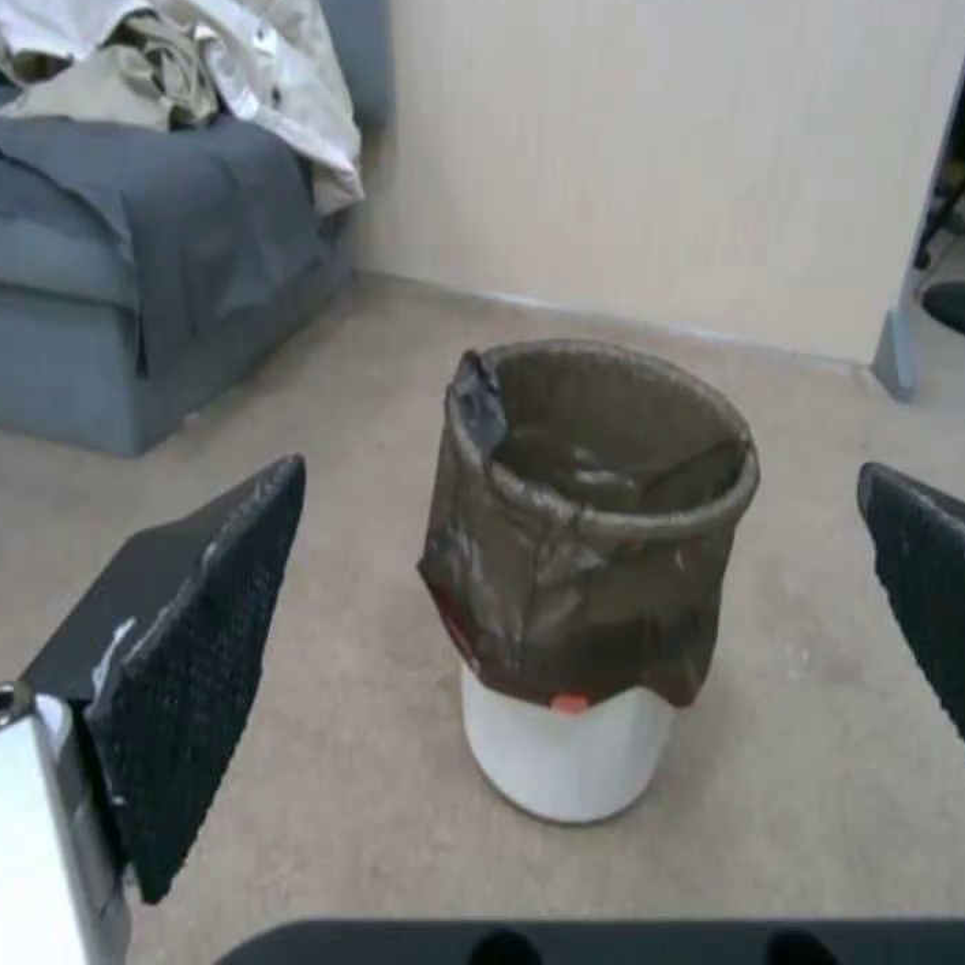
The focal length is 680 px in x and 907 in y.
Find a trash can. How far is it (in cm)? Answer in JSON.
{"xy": [598, 475], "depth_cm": 67.2}
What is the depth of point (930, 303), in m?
1.831
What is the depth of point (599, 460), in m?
0.670
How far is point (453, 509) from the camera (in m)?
0.524
